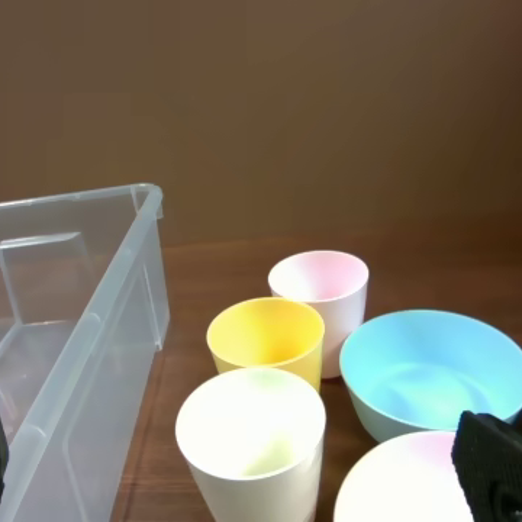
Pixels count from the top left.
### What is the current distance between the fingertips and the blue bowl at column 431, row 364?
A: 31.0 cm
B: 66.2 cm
A

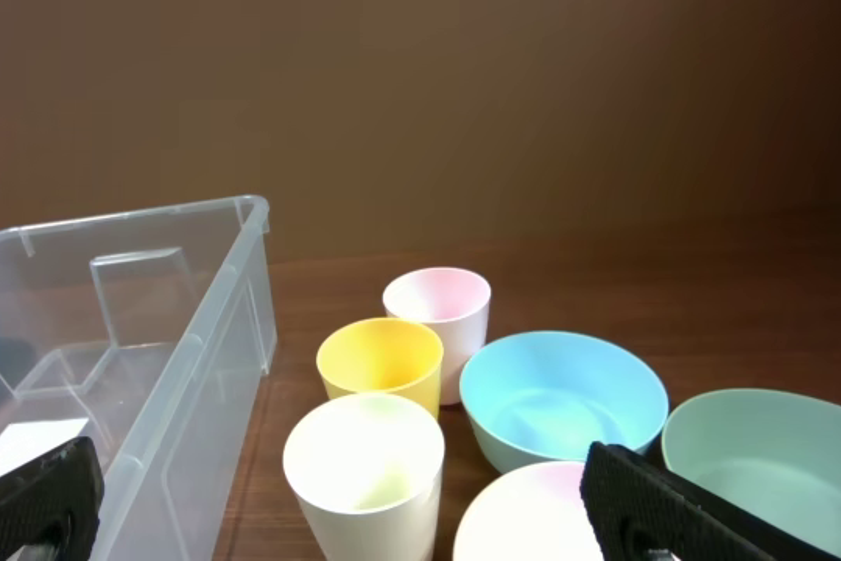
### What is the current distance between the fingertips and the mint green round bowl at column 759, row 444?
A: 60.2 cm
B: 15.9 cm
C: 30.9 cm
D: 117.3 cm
C

